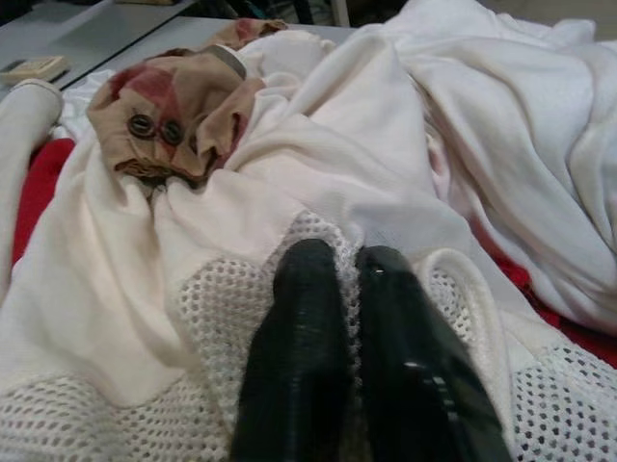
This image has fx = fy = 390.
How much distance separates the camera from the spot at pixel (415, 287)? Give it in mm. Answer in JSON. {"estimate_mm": 77}
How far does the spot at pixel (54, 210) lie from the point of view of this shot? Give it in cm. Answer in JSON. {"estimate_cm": 14}
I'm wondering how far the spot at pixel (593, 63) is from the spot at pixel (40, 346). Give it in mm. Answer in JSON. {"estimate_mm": 200}
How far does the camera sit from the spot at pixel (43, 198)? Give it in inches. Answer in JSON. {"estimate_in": 7}
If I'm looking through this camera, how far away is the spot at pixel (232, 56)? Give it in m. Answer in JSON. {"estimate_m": 0.21}
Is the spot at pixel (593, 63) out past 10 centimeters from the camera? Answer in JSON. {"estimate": true}
